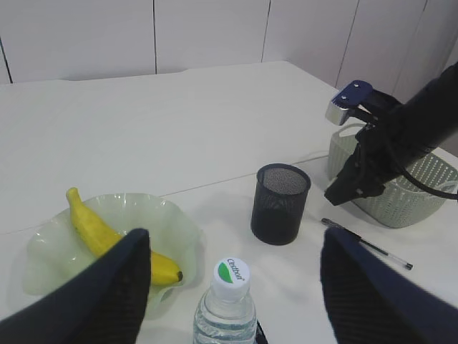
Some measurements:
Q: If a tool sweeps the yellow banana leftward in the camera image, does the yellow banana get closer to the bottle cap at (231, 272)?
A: no
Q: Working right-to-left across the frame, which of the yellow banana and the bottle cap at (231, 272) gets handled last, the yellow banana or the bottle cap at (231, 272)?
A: the yellow banana
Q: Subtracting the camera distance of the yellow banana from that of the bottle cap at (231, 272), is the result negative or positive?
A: negative
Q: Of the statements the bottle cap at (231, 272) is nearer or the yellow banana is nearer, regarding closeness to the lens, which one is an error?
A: the yellow banana is nearer
